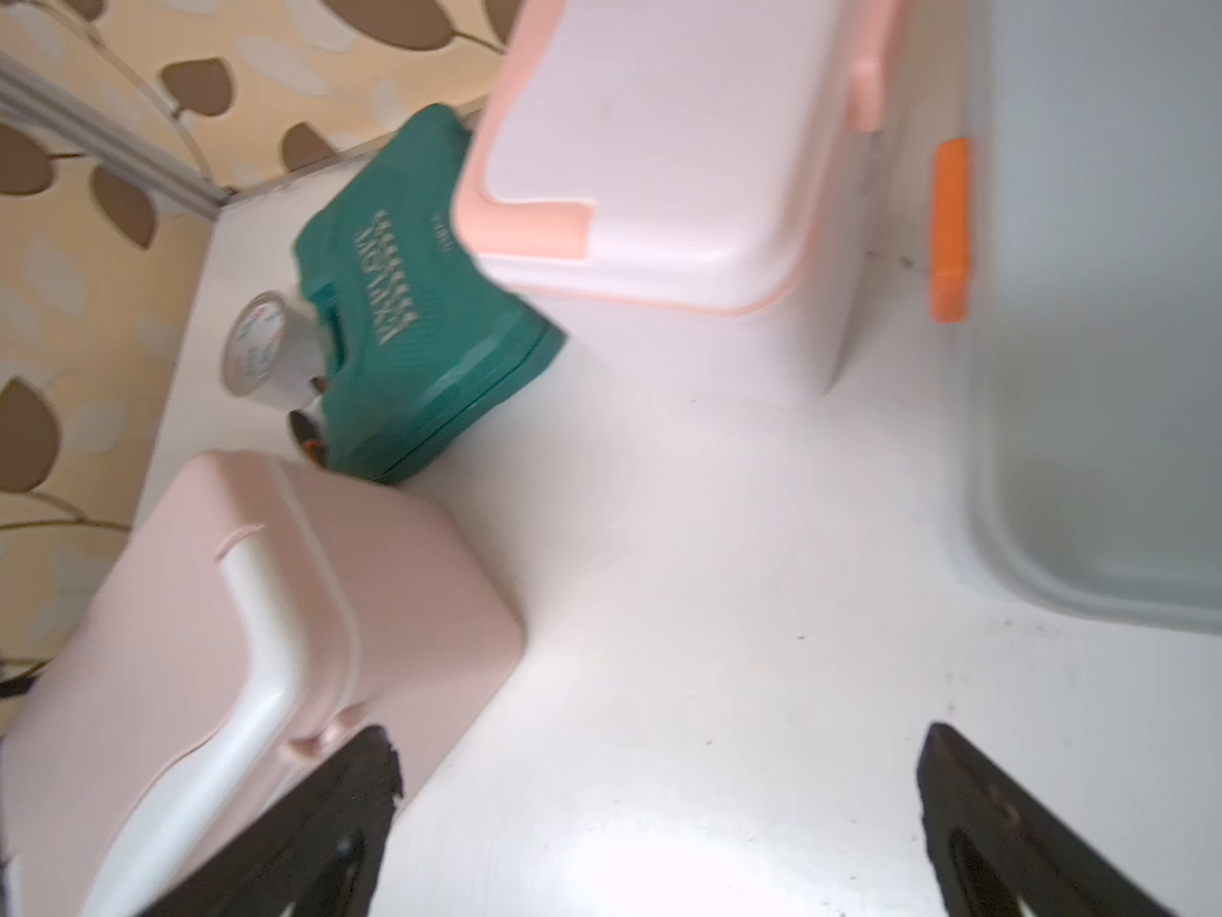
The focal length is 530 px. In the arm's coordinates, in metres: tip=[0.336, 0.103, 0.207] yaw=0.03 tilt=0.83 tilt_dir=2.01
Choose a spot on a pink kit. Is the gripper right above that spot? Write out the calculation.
Pink kit: at (251, 632)
Spot straight below the gripper: (803, 674)
Error right in the image ≈ -0.201 m
Error up in the image ≈ 0.018 m
Image right, in the arm's axes = (cos(yaw), sin(yaw)) = (cos(0.03), sin(0.03)) = (1.000, 0.030)
Image up, in the arm's axes = (-sin(yaw), cos(yaw)) = (-0.030, 1.000)
Move = error right × image right + error up × image up = -0.201 × (1.000, 0.030) + 0.018 × (-0.030, 1.000) = (-0.202, 0.012) m
New position = tip + move = (0.336, 0.103) + (-0.202, 0.012) = (0.134, 0.115) m
Distance to move = √((-0.202)² + 0.012²) = 0.202 m
Lined up (within 0.02 m)? 0.202 ≥ 0.02, so no
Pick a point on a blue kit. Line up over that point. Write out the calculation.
Blue kit: at (1185, 326)
Spot straight below the gripper: (803, 674)
Error right in the image ≈ 0.110 m
Error up in the image ≈ 0.083 m
Image right, in the arm's axes = (cos(yaw), sin(yaw)) = (cos(0.03), sin(0.03)) = (1.000, 0.030)
Image up, in the arm's axes = (-sin(yaw), cos(yaw)) = (-0.030, 1.000)
Move = error right × image right + error up × image up = 0.110 × (1.000, 0.030) + 0.083 × (-0.030, 1.000) = (0.108, 0.086) m
New position = tip + move = (0.336, 0.103) + (0.108, 0.086) = (0.444, 0.189) m
Distance to move = √(0.108² + 0.086²) = 0.138 m
Lined up to begin with (within 0.02 m)? 0.138 ≥ 0.02, so no
